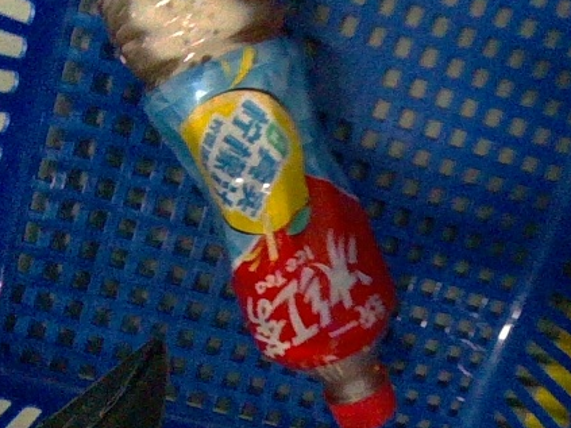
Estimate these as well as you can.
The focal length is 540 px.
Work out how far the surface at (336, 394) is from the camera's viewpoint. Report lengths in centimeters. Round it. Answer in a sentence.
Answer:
Measured from the camera, the surface at (336, 394) is 22 cm away.
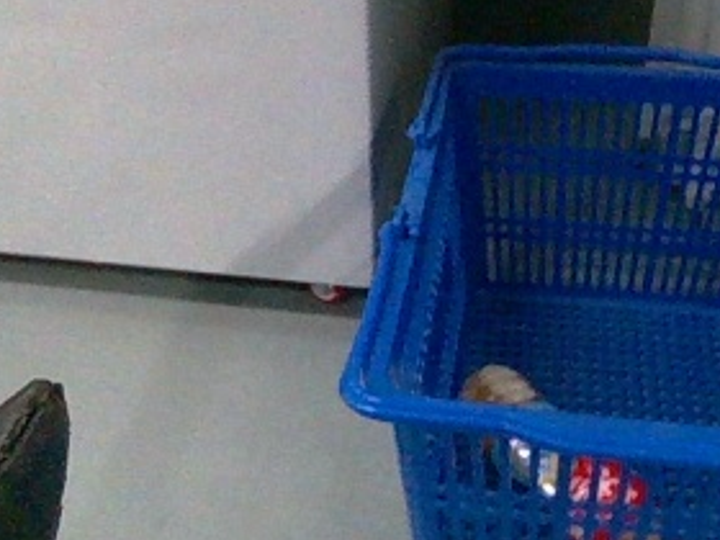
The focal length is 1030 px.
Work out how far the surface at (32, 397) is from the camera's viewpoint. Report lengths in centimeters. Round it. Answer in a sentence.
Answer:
Measured from the camera, the surface at (32, 397) is 9 cm away.
